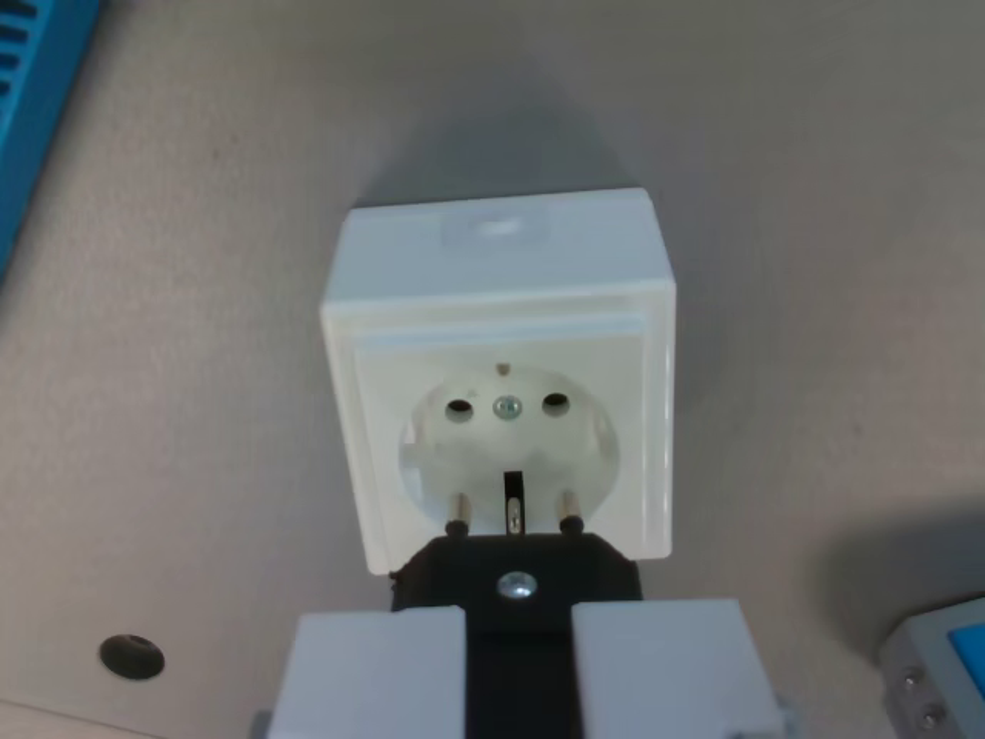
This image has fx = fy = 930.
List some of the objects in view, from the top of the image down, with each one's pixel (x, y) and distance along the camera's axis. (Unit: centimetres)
blue plastic crate: [42, 42], 15.0 cm
white power socket: [471, 344], 15.6 cm
gray and blue box: [933, 667], 23.9 cm

